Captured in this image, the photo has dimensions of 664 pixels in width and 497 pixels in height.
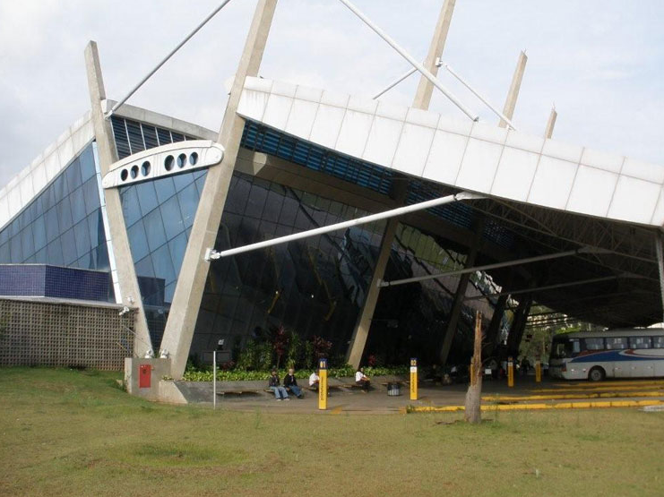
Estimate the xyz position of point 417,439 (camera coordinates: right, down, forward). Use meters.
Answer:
(1.66, 3.73, 14.30)

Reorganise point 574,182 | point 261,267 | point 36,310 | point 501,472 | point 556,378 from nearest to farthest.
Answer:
point 501,472 → point 574,182 → point 36,310 → point 261,267 → point 556,378

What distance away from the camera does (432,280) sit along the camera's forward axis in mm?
41464

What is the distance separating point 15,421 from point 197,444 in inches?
171

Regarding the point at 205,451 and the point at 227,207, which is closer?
the point at 205,451

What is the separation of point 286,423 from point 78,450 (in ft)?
18.7

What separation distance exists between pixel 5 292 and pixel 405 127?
16.7 meters

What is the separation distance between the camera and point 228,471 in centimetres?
1083

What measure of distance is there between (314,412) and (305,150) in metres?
11.2

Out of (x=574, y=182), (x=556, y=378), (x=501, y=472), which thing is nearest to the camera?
(x=501, y=472)

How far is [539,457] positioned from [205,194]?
16.2 m

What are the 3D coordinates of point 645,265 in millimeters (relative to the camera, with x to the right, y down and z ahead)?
(12879, 699, 29903)

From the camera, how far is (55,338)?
25.0m

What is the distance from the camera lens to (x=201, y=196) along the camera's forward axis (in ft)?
84.9

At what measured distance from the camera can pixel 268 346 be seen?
2909cm

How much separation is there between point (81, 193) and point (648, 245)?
22644 mm

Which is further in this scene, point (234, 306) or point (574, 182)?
point (234, 306)

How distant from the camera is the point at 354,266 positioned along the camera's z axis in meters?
33.3

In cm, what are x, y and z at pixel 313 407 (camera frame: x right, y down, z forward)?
(-58, 488, 2258)

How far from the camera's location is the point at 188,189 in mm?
27162

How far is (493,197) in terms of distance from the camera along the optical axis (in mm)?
19950

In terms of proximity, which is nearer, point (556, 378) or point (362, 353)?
point (362, 353)

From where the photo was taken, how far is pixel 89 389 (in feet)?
71.1
